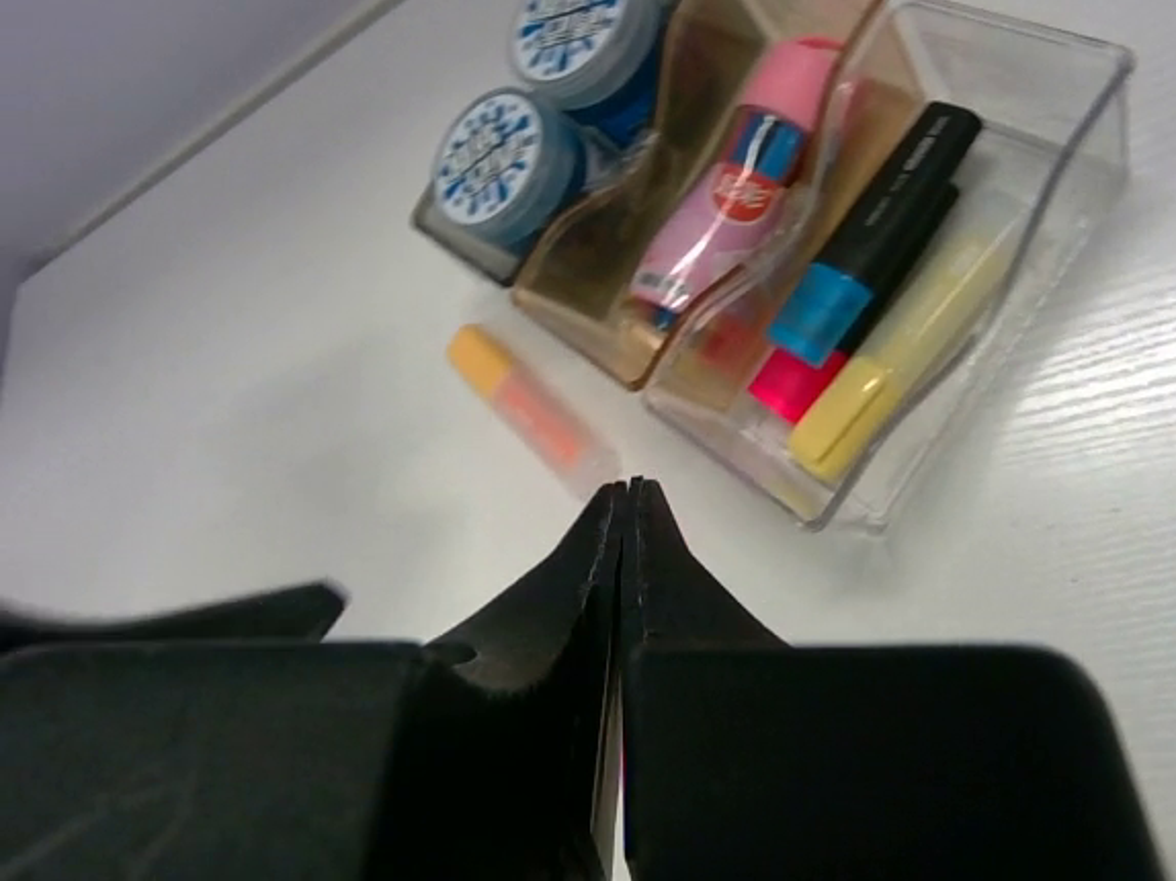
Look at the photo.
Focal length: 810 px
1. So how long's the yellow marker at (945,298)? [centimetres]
Approx. 12.0 centimetres
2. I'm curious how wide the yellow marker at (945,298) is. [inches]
Approx. 0.9 inches
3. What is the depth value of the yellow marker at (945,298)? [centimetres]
Approx. 27.7 centimetres
